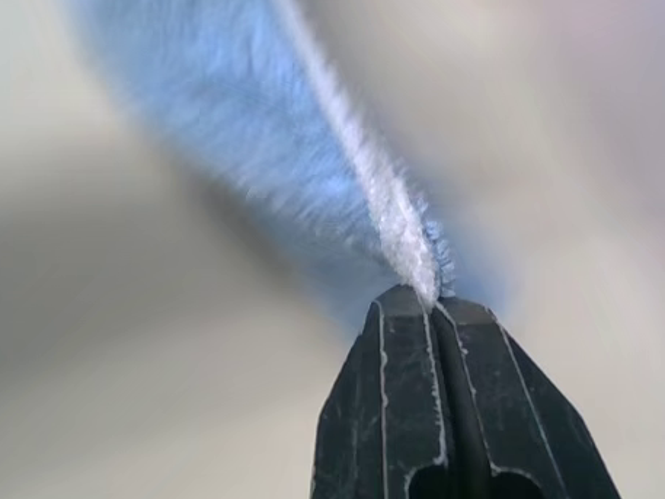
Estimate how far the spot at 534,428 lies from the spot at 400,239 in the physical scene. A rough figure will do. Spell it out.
Five centimetres.
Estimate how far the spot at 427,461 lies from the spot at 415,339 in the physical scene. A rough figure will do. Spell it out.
Two centimetres.
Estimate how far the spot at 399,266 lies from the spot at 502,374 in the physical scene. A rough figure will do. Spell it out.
Four centimetres.
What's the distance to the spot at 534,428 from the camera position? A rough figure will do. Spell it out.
Six centimetres.
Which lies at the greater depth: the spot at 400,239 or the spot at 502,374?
The spot at 400,239.
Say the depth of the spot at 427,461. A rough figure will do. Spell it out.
Six centimetres.
